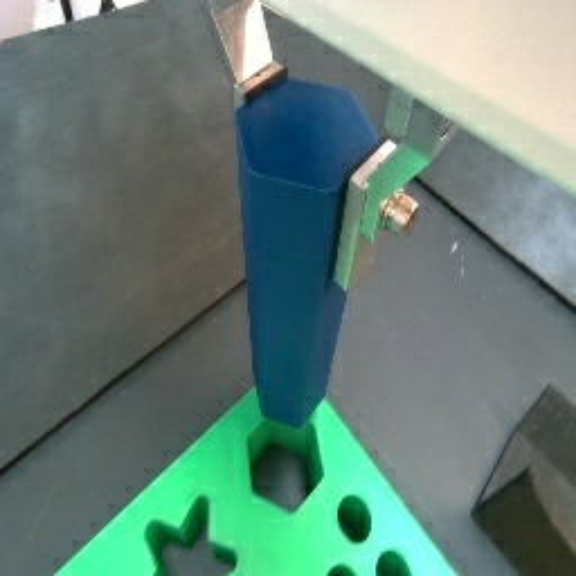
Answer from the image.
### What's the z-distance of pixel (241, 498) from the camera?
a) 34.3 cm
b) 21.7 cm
b

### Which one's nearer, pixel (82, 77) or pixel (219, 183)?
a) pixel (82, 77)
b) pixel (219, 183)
a

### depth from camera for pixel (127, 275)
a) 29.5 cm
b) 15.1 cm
a

